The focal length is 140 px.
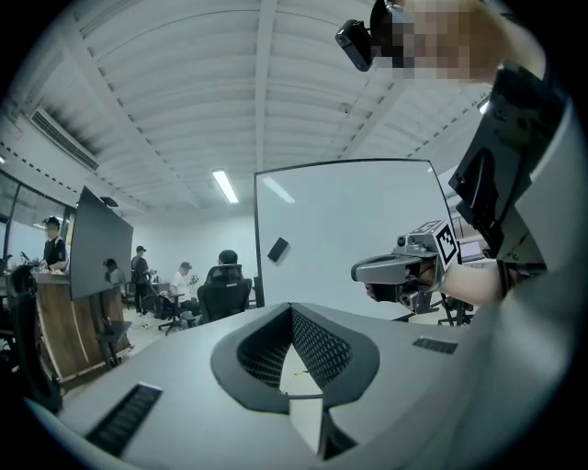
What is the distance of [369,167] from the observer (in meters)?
0.700

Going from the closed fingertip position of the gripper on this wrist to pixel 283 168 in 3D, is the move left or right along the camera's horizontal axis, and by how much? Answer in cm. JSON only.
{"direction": "left", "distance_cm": 5.4}

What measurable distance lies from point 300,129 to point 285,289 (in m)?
2.120

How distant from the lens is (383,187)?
670 millimetres

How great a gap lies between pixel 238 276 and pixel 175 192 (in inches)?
128.86

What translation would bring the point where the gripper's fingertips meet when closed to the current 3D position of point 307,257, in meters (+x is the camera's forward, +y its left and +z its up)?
(0.536, -0.067, -0.074)

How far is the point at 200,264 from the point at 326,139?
13.297ft

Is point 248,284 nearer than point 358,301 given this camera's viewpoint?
No

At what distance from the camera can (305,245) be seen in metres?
0.657

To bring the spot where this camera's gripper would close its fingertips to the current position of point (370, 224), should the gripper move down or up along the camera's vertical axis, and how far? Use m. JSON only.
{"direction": "up", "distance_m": 0.085}

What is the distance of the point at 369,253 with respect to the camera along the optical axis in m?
0.617

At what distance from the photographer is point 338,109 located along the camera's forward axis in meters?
1.431

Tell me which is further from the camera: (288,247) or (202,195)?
(202,195)

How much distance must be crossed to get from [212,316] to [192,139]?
91.29 inches

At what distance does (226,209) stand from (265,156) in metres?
2.075

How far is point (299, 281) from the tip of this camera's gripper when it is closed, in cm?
55.2

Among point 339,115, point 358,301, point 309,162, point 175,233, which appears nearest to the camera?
point 358,301

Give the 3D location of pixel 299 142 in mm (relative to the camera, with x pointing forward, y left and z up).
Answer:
(2036, -124, 1441)

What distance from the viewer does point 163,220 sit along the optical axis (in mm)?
3229

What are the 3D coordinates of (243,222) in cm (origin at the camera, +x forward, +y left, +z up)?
(365.8, 132.4, 22.2)

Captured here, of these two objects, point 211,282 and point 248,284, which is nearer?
point 211,282

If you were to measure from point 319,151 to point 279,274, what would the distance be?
2394 millimetres

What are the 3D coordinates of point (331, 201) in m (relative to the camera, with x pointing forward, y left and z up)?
(0.685, -0.203, 0.150)

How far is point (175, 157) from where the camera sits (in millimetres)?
1793

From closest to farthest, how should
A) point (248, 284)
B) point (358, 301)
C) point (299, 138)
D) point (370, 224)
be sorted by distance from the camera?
1. point (358, 301)
2. point (370, 224)
3. point (248, 284)
4. point (299, 138)

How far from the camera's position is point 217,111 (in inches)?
49.55

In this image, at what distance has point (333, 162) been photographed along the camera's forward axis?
730 mm
